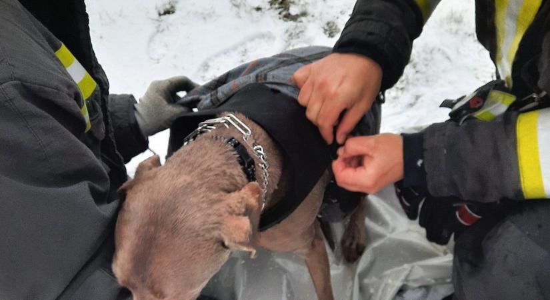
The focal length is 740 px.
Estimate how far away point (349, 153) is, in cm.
133.7
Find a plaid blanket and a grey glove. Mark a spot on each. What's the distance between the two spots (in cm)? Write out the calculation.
Plaid blanket: at (255, 74), depth: about 147.4 cm
Grey glove: at (161, 104), depth: about 161.7 cm
Offset across the image: about 21.6 cm
Depth offset = 161.7 - 147.4 = 14.3 cm
Straight-line distance = sqrt(offset across the image^2 + depth offset^2) = sqrt(21.6^2 + 14.3^2) = 25.9 cm
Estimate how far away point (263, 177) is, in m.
1.29
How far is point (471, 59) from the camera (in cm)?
203.9
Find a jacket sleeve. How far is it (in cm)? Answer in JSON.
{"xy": [491, 158], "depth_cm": 124.0}
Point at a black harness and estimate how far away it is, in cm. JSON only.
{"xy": [281, 131], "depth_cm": 129.8}
